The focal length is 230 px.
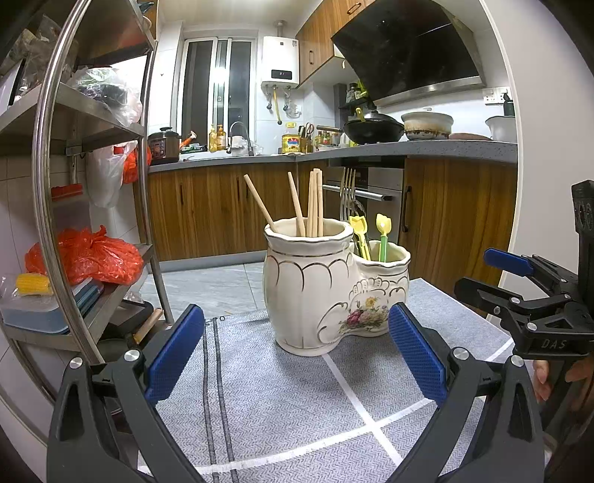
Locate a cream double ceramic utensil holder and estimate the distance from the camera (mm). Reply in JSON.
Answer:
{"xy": [327, 294], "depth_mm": 194}

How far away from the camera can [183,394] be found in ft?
0.528

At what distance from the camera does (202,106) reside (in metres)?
1.855

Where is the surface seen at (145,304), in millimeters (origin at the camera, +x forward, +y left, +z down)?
(724, 582, 240)

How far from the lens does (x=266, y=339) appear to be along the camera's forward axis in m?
0.250

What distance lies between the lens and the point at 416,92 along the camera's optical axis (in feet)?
3.357

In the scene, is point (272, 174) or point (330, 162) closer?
point (330, 162)

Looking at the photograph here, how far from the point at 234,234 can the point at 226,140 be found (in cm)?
96.2

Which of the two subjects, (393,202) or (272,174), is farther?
(272,174)

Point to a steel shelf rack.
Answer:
(44, 185)

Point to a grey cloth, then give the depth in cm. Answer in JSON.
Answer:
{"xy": [282, 402], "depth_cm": 16.7}

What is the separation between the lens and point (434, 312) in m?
0.283

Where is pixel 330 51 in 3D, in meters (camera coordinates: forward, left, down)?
(1.230, -0.243, -1.367)

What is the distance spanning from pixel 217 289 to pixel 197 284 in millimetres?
164

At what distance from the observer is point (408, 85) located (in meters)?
1.029

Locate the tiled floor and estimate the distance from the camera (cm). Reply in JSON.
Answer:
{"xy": [207, 286], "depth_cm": 138.6}

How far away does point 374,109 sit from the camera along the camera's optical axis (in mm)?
1484

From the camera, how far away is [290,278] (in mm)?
194

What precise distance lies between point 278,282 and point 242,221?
1.485 metres

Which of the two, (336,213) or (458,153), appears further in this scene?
(336,213)

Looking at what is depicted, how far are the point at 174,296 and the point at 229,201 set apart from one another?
74.3 cm
